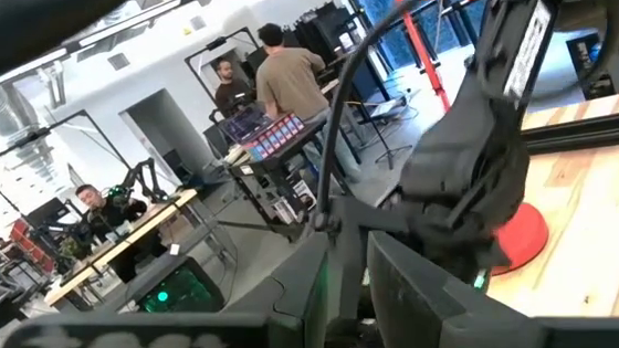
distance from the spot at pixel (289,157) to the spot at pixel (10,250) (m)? 2.88
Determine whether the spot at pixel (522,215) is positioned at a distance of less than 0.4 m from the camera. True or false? False.
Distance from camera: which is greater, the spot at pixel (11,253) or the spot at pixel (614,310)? spot at pixel (11,253)
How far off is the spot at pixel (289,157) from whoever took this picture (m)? 2.22
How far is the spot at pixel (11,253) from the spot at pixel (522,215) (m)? 4.10
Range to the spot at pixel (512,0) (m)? 0.27
